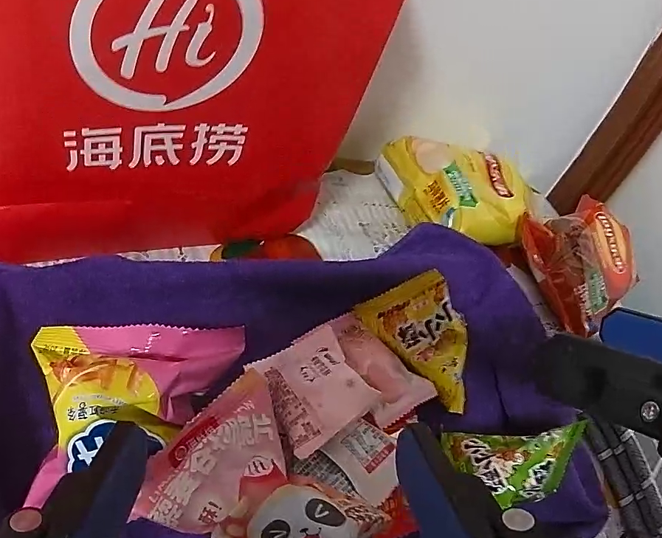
which one is more distant the red chip bag located at column 582, row 266 or the green packet located at column 516, row 457
Answer: The red chip bag.
Guess how far the spot at pixel column 391, row 360 is from the lens. A rough figure will do.
Answer: ~0.25 m.
Estimate the real-world distance between the spot at pixel column 412, row 3 and the yellow packet located at column 423, row 339. A rough figure will do.
Answer: ~0.27 m.
whats closer to the camera the yellow chip bag located at column 457, row 192 or the red paper bag located at column 161, row 22
Answer: The red paper bag.
ok so the yellow packet located at column 423, row 339 and the spot at pixel column 170, row 480, which one is further away from the camera in this shot
Answer: The yellow packet located at column 423, row 339.
Guess how far the spot at pixel column 412, row 3 is from the lens. A rough figure will do.
Answer: ~0.32 m.
Guess how far the spot at pixel column 288, row 341 is from the lens. A rough figure will do.
Answer: ~0.26 m.
Tell me if the spot at pixel column 516, row 443 is beyond 0.09 m from the camera.
Answer: Yep.
